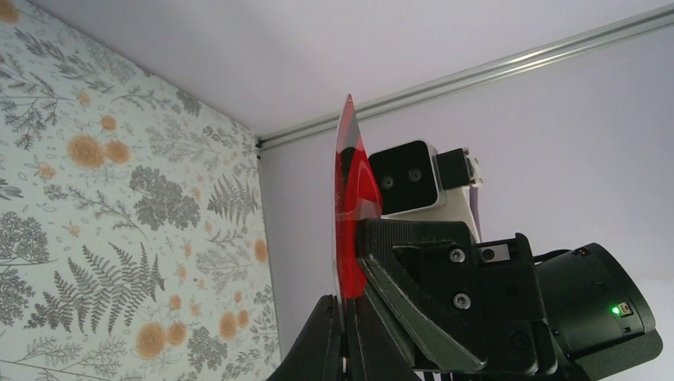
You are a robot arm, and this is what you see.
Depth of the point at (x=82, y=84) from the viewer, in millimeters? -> 413 millimeters, roughly.
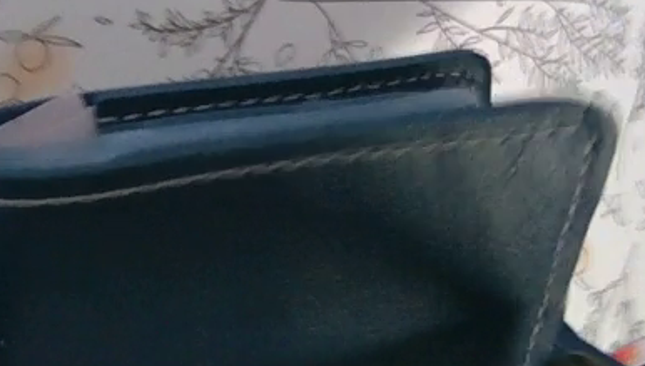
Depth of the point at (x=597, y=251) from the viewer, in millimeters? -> 278 millimeters, roughly.
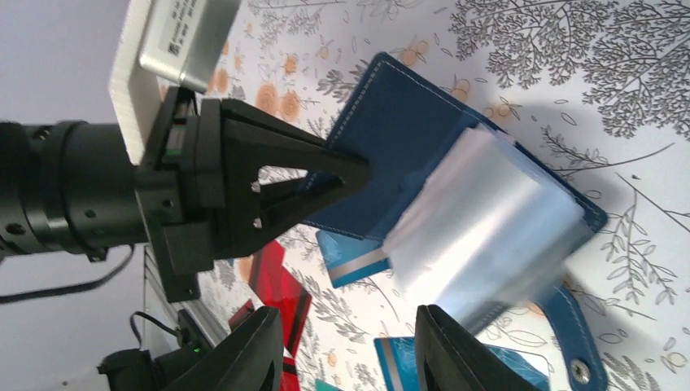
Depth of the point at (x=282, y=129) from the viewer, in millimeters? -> 174 millimeters, roughly.
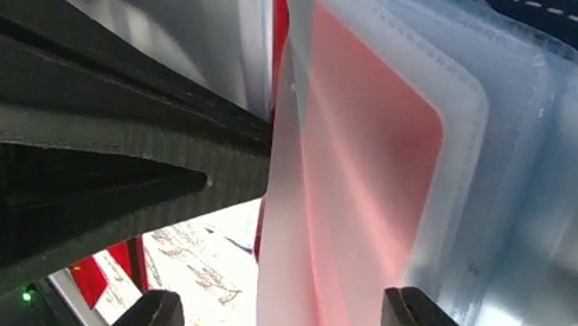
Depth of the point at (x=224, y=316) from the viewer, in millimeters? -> 227 millimeters, roughly.
